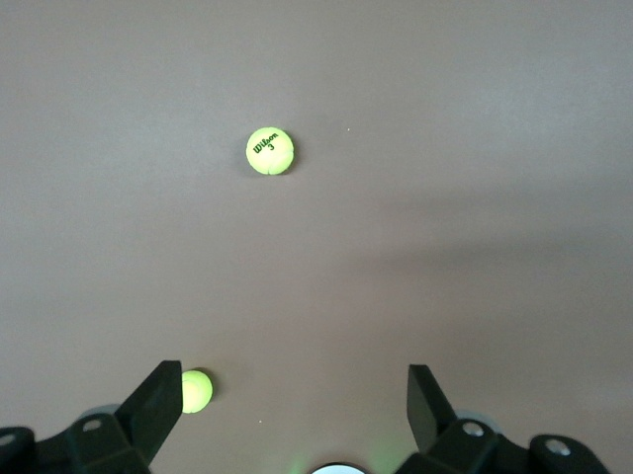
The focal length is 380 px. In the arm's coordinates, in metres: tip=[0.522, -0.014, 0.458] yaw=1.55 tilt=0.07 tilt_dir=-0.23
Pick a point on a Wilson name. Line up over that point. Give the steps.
Wilson name: pixel (270, 151)
Spot straight below the gripper: (317, 235)
Gap right in the image ~ -0.062 m
Gap up in the image ~ 0.129 m
Image right, in the arm's axes = (cos(yaw), sin(yaw)) = (cos(1.55), sin(1.55)) = (0.021, 1.000)
Image up, in the arm's axes = (-sin(yaw), cos(yaw)) = (-1.000, 0.021)
Move = gap right * image right + gap up * image up = -0.062 * (0.021, 1.000) + 0.129 * (-1.000, 0.021) = (-0.130, -0.059) m
Goal = tip + move = (0.522, -0.014) + (-0.130, -0.059) = (0.392, -0.073) m
Distance to move = sqrt((-0.130)**2 + (-0.059)**2) = 0.143 m
Lined up before the move (within 0.02 m)? 0.143 >= 0.02, so no
